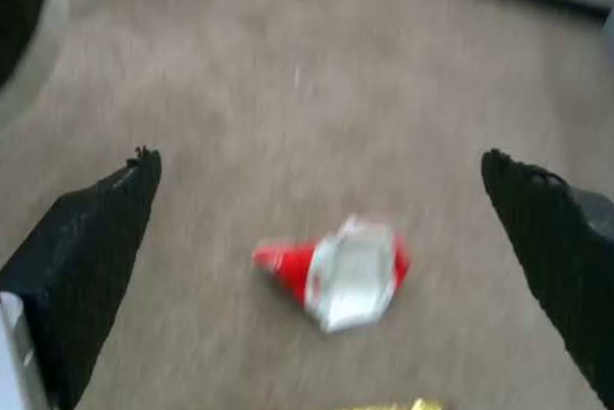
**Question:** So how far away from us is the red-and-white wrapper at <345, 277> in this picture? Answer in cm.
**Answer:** 38.4 cm

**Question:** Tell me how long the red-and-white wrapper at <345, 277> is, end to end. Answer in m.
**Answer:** 0.127 m

